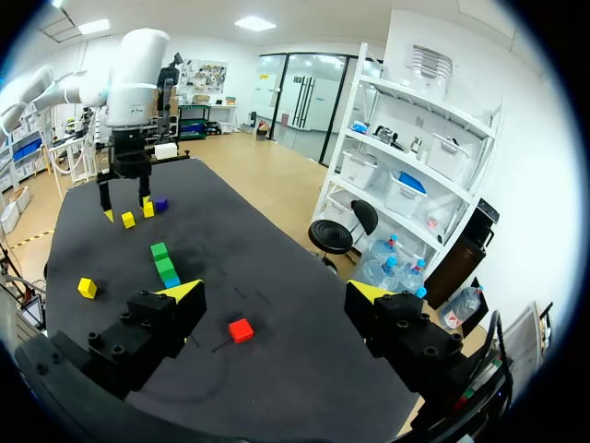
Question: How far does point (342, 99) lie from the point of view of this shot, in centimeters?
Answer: 271.0 cm

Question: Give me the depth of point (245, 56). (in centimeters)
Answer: 332.9 cm

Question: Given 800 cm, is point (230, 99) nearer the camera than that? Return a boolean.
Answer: True

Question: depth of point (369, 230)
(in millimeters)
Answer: 1085 mm

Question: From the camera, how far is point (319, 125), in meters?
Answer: 3.216 m

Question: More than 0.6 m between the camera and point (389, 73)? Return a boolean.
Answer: True

